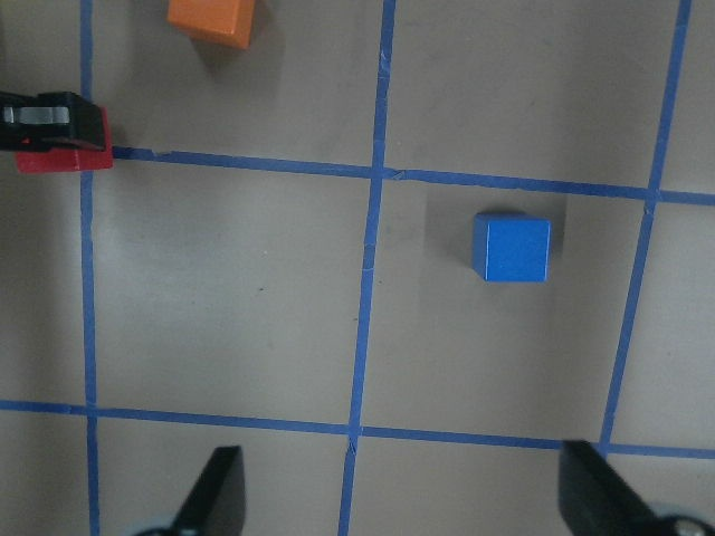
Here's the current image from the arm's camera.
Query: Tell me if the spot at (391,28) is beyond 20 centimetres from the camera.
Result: Yes.
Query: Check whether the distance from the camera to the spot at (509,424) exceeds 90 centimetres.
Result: No.
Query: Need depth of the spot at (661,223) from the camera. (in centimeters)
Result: 45.2
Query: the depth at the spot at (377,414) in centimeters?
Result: 48.7
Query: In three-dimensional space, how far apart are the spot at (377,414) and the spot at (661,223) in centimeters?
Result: 30.5
